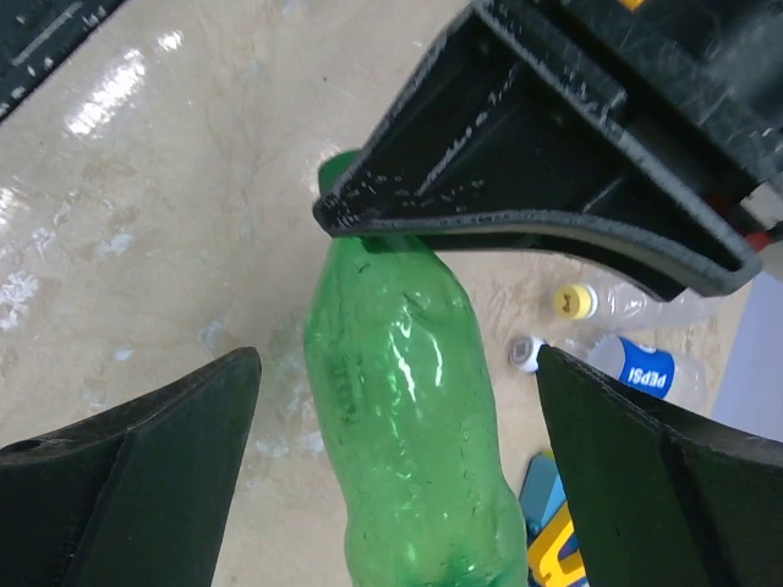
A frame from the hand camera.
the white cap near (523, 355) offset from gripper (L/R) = right: 10.1 centimeters
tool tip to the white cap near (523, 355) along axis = 13.6 centimeters
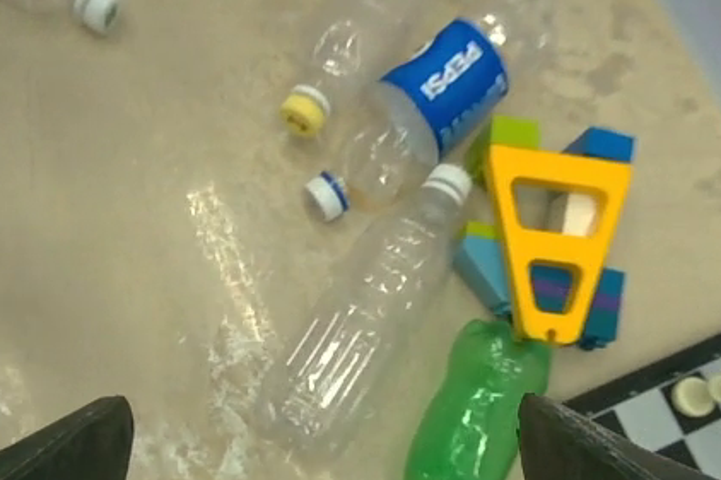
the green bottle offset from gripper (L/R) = right: 7.7 centimeters
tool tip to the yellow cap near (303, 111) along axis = 31.2 centimeters
